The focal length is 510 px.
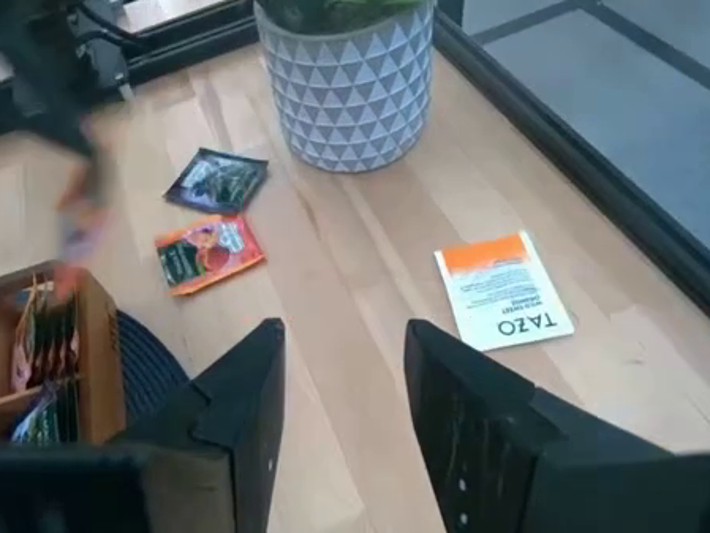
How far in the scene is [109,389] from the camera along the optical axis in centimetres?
30.9

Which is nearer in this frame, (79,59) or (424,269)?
(424,269)

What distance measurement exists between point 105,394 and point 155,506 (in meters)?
0.300

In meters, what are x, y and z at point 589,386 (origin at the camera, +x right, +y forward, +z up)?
(0.138, 0.322, -0.072)

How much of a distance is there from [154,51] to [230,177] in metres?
0.231

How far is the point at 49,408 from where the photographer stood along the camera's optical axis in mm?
265

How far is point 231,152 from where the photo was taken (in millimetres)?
468

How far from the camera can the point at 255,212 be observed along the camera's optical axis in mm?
423

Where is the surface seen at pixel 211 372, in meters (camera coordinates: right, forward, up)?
(-0.023, 0.079, -0.017)

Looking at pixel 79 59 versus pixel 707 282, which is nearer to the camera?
pixel 707 282

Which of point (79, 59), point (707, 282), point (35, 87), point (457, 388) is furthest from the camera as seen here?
point (79, 59)

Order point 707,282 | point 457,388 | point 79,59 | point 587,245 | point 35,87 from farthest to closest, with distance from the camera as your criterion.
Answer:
1. point 79,59
2. point 587,245
3. point 707,282
4. point 35,87
5. point 457,388

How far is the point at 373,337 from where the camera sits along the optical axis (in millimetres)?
350

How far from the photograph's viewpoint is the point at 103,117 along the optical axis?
0.517 meters

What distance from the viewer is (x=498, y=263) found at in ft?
1.229

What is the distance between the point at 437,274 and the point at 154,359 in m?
0.209

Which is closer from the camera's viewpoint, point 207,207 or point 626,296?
point 626,296

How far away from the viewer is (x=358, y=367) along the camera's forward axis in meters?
0.337

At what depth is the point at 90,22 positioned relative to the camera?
0.557 m

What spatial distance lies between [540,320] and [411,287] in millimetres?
85

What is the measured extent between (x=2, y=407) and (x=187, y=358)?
0.116m

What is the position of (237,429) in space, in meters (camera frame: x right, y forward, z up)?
(-0.015, 0.063, -0.021)

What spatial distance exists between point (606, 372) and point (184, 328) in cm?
27.8
